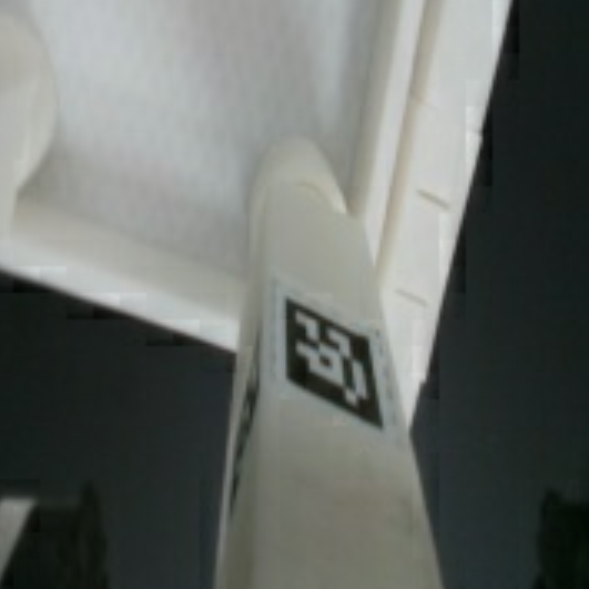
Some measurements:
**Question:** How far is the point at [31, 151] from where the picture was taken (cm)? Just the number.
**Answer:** 16.5

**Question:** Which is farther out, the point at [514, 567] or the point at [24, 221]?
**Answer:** point at [514, 567]

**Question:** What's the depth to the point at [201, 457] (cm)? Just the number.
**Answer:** 21.6

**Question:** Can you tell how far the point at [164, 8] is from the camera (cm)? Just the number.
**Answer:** 17.8

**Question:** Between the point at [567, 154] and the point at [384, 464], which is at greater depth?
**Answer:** point at [567, 154]

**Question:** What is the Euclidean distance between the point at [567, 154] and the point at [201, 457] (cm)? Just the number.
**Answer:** 15.9

